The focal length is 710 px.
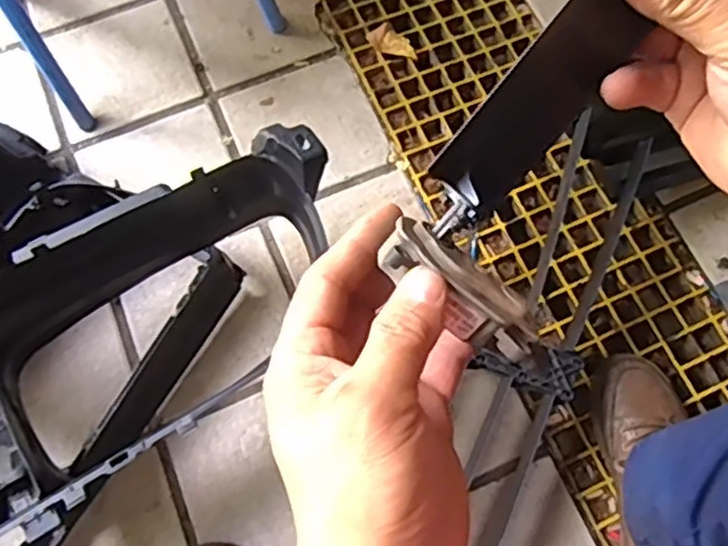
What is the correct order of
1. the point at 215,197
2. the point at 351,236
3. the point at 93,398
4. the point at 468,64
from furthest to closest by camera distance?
1. the point at 468,64
2. the point at 93,398
3. the point at 215,197
4. the point at 351,236

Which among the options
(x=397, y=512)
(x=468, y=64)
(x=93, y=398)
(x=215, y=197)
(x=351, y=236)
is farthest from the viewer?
(x=468, y=64)

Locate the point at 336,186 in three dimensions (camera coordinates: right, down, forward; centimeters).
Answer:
(-3.7, -12.3, 99.2)

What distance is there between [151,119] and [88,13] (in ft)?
0.754

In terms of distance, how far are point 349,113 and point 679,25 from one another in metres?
0.794

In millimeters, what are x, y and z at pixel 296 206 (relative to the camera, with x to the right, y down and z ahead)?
(-77, -78, 827)

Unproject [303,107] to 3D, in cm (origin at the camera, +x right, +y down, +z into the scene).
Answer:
(-8.8, -24.6, 104.4)

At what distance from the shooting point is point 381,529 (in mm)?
247

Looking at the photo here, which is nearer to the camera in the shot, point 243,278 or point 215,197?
point 215,197

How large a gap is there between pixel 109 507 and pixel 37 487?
18.2 centimetres

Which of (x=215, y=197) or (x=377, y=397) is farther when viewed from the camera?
(x=215, y=197)

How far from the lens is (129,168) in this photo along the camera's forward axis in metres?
1.026

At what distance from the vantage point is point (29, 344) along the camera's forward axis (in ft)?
2.649

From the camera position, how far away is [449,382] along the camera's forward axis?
13.22 inches

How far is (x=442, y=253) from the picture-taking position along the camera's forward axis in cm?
30.1

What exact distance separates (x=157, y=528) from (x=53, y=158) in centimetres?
52.5

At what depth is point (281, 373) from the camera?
11.36 inches

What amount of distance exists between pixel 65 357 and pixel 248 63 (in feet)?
1.620

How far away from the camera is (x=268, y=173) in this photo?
2.622ft

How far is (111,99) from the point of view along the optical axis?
3.503 feet

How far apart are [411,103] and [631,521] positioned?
24.77 inches

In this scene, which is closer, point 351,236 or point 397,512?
point 397,512

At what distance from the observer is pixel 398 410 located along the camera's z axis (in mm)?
255
